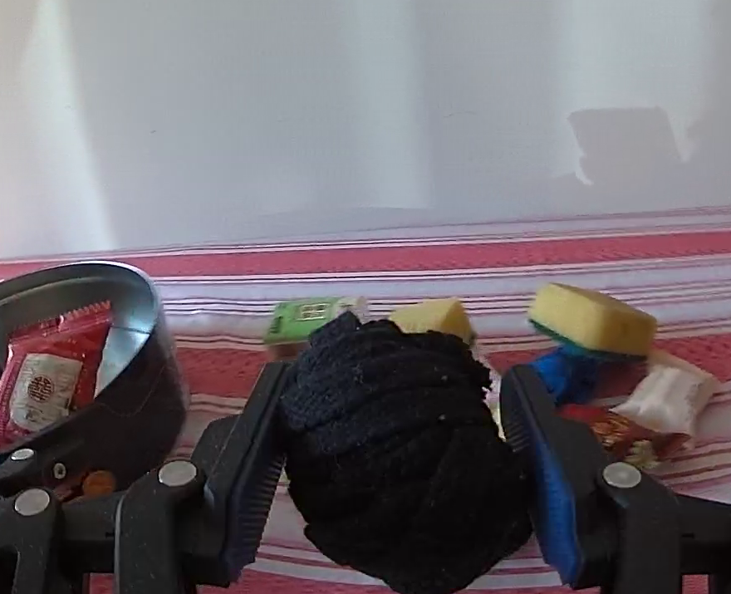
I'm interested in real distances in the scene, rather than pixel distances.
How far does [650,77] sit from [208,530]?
1.632ft

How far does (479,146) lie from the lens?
1.493ft

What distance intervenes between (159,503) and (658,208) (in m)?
0.53

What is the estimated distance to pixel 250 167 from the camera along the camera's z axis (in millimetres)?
502

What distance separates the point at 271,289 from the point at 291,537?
0.26 metres

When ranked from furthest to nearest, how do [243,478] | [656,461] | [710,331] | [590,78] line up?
[590,78] → [710,331] → [656,461] → [243,478]

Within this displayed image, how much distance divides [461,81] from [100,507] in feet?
1.45

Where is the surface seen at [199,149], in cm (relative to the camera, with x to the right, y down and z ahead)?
(-17.6, -15.1, 50.2)

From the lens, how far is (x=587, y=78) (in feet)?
1.33

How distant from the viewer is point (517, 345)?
1.044ft

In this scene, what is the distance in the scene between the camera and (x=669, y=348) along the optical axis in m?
0.28

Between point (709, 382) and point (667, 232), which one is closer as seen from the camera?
point (709, 382)

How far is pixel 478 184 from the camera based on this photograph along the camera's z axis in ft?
1.56

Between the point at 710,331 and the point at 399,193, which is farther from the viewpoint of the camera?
the point at 399,193

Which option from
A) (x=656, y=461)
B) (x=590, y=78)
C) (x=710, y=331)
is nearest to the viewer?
(x=656, y=461)

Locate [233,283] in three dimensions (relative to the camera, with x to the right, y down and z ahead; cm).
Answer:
(-12.1, -1.1, 45.7)

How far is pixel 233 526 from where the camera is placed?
0.07 meters

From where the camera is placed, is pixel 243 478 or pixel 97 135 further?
pixel 97 135

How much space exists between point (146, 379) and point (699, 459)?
0.918 feet

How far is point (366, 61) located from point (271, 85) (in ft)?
0.32

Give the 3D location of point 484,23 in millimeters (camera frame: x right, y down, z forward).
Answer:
(104, -239, 395)

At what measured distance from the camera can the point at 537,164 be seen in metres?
0.46

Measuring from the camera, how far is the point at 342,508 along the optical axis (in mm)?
88
